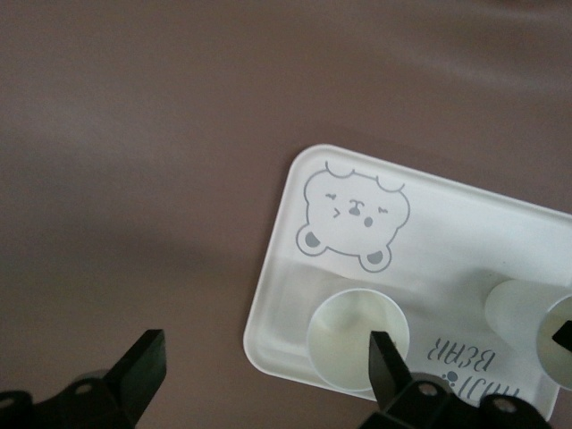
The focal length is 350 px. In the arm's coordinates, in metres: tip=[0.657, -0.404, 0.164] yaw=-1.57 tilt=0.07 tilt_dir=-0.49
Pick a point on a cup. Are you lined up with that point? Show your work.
Cup: at (342, 323)
Spot straight below the gripper: (272, 280)
Error right in the image ≈ 0.066 m
Error up in the image ≈ -0.043 m
Image right, in the arm's axes = (cos(yaw), sin(yaw)) = (cos(-1.57), sin(-1.57)) = (0.001, -1.000)
Image up, in the arm's axes = (-sin(yaw), cos(yaw)) = (1.000, 0.001)
Move = error right * image right + error up * image up = 0.066 * (0.001, -1.000) + (-0.043) * (1.000, 0.001) = (-0.043, -0.066) m
Target = tip + move = (0.657, -0.404) + (-0.043, -0.066) = (0.614, -0.470) m
Distance to move = sqrt((-0.043)^2 + (-0.066)^2) = 0.079 m
Lined up (within 0.02 m)? 0.079 >= 0.02, so no
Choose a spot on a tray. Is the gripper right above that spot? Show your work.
Tray: at (424, 239)
Spot straight below the gripper: (272, 280)
Error right in the image ≈ 0.145 m
Error up in the image ≈ 0.036 m
Image right, in the arm's axes = (cos(yaw), sin(yaw)) = (cos(-1.57), sin(-1.57)) = (0.001, -1.000)
Image up, in the arm's axes = (-sin(yaw), cos(yaw)) = (1.000, 0.001)
Move = error right * image right + error up * image up = 0.145 * (0.001, -1.000) + 0.036 * (1.000, 0.001) = (0.036, -0.145) m
Target = tip + move = (0.657, -0.404) + (0.036, -0.145) = (0.693, -0.549) m
Distance to move = sqrt(0.036^2 + (-0.145)^2) = 0.149 m
Lined up (within 0.02 m)? 0.149 >= 0.02, so no
